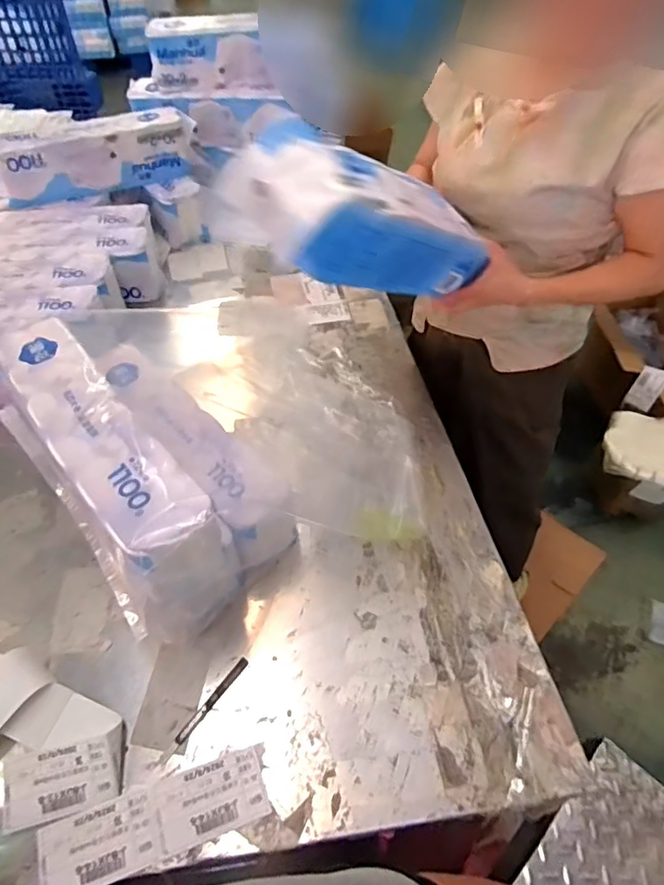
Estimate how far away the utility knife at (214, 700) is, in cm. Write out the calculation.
Opposite edges: (246, 658), (176, 745)
True span parallel to the image plane ≈ 14.8 cm
Span in pixels = √((246 − 176)² + (745 − 658)²) = 112 px
Focal length ≈ 530 px
Distance = focal length × true span / span in pixels = 530 × 14.8 / 112 = 70.0 cm
